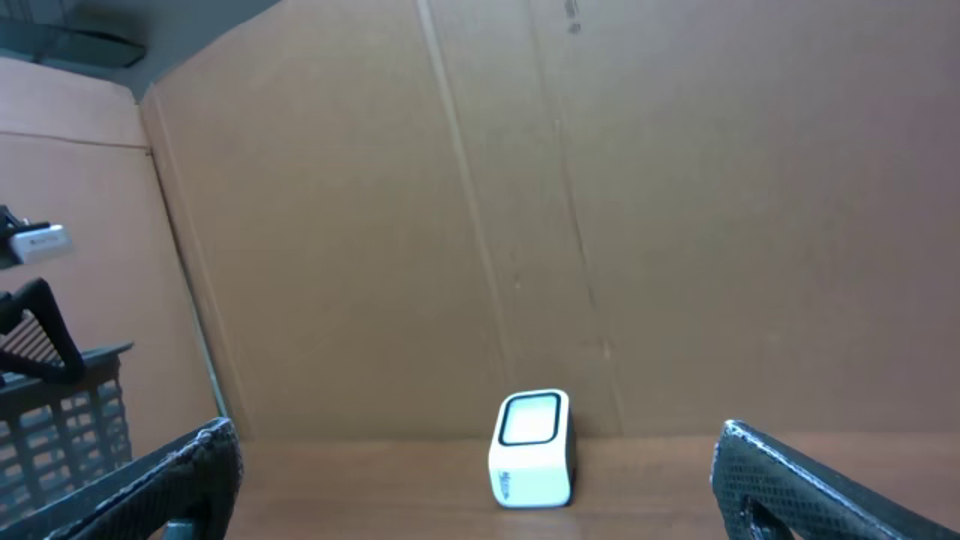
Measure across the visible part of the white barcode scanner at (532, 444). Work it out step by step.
True size ≈ 13.7 cm
Edge pixels: (532, 392), (532, 507)
Size in pixels = 507 - 392 = 115 px
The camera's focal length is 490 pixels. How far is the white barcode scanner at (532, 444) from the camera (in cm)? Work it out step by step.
Depth = focal length · true size / size in pixels = 490 · 13.7 / 115 = 58.4 cm
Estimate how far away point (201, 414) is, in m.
1.085
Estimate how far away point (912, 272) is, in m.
0.487
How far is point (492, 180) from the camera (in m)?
0.674
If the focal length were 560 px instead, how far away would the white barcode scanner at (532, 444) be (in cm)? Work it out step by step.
Depth = focal length · true size / size in pixels = 560 · 13.7 / 115 = 66.7 cm
